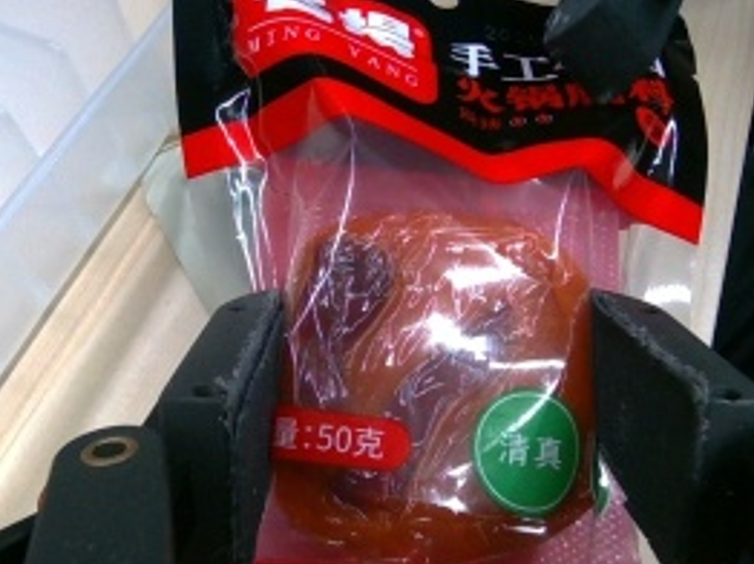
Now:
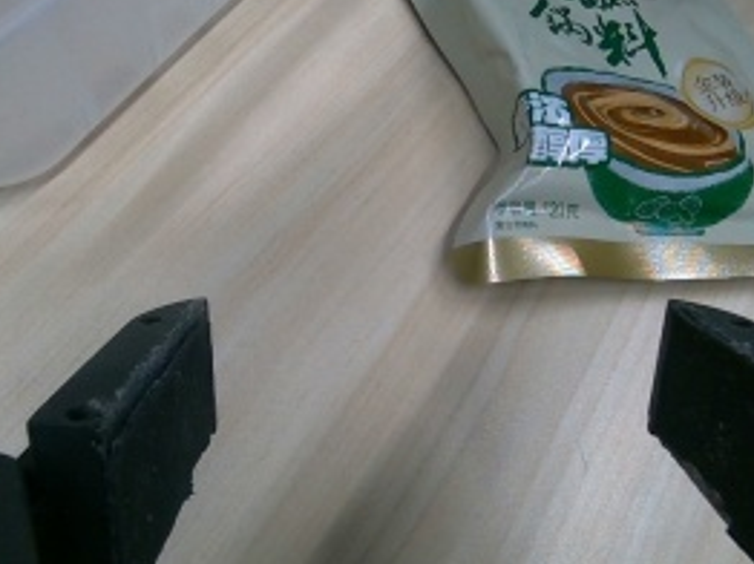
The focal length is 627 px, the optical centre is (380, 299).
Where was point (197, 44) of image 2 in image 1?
out of view
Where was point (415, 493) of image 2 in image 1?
out of view
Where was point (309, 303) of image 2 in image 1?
out of view
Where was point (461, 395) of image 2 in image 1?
out of view
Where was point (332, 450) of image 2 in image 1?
out of view
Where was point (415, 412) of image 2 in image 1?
out of view
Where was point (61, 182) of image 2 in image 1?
out of view
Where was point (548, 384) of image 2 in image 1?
out of view
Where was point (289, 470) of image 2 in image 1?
out of view
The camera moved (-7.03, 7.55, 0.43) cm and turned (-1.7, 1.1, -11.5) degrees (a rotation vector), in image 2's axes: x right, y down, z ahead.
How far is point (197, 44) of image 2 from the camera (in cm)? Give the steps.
In image 1: out of view, so can't triangulate
Depth by eye ≈ 18.4 cm
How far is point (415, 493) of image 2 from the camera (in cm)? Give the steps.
In image 1: out of view, so can't triangulate
Depth by eye ≈ 14.1 cm
